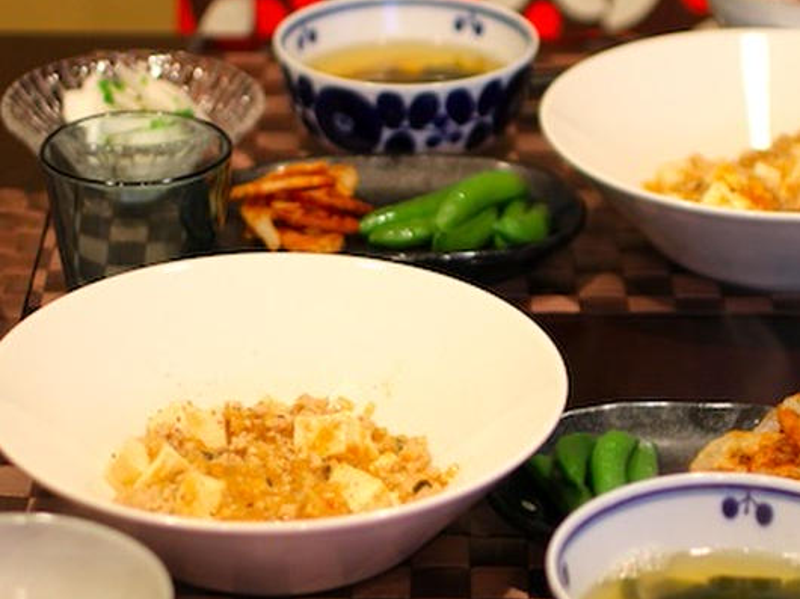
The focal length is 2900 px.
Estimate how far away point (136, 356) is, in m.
1.251
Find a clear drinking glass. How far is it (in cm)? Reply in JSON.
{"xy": [135, 190], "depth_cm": 134.7}
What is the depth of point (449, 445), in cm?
122.2
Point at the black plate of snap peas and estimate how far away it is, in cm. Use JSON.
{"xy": [646, 427], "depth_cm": 124.7}
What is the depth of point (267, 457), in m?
1.196
